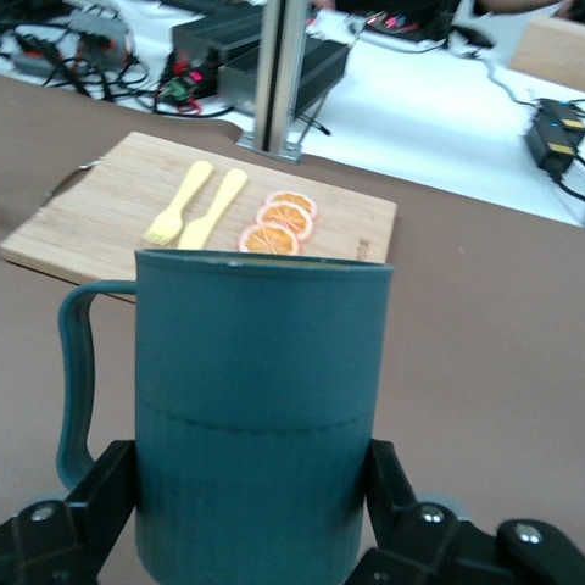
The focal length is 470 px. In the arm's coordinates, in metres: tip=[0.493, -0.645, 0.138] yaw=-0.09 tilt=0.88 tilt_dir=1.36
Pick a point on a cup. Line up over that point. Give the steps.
Cup: pixel (258, 346)
Where the gripper would land: (250, 476)
Offset right in the picture: about -0.004 m
Offset up in the picture: about 0.001 m
Picture right, in the arm's axes = (cos(yaw), sin(yaw)) = (cos(-0.09), sin(-0.09)) = (0.996, -0.090)
Picture up, in the arm's axes = (-sin(yaw), cos(yaw)) = (0.090, 0.996)
Move = offset right * picture right + offset up * picture up = -0.004 * (0.996, -0.090) + 0.001 * (0.090, 0.996) = (-0.004, 0.001) m
New position = tip + move = (0.493, -0.645) + (-0.004, 0.001) = (0.489, -0.644) m
Length of the move = sqrt((-0.004)^2 + 0.001^2) = 0.004 m
Lined up before the move (within 0.02 m)? 0.004 < 0.02, so yes
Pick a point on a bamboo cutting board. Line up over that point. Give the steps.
Bamboo cutting board: pixel (83, 238)
Where the gripper would land: (250, 476)
Offset right in the picture: about -0.152 m
Offset up in the picture: about 0.271 m
Picture right, in the arm's axes = (cos(yaw), sin(yaw)) = (cos(-0.09), sin(-0.09)) = (0.996, -0.090)
Picture up, in the arm's axes = (-sin(yaw), cos(yaw)) = (0.090, 0.996)
Move = offset right * picture right + offset up * picture up = -0.152 * (0.996, -0.090) + 0.271 * (0.090, 0.996) = (-0.127, 0.284) m
New position = tip + move = (0.493, -0.645) + (-0.127, 0.284) = (0.366, -0.361) m
Length of the move = sqrt((-0.127)^2 + 0.284^2) = 0.311 m
Lined up before the move (within 0.02 m)? 0.311 >= 0.02, so no
